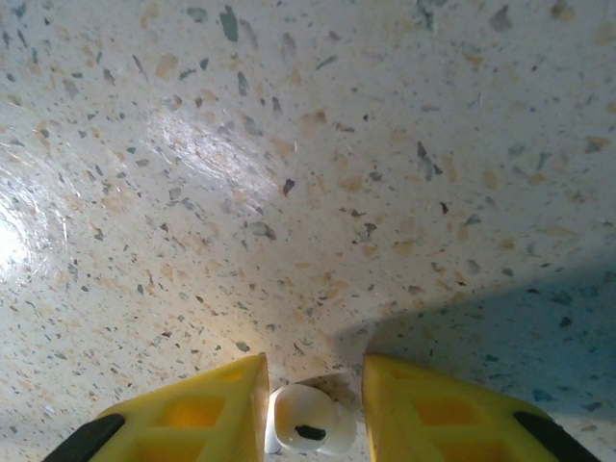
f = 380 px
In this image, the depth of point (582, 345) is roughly 7.4 cm.
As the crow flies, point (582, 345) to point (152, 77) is 9.8 cm.
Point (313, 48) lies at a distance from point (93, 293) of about 8.8 cm.
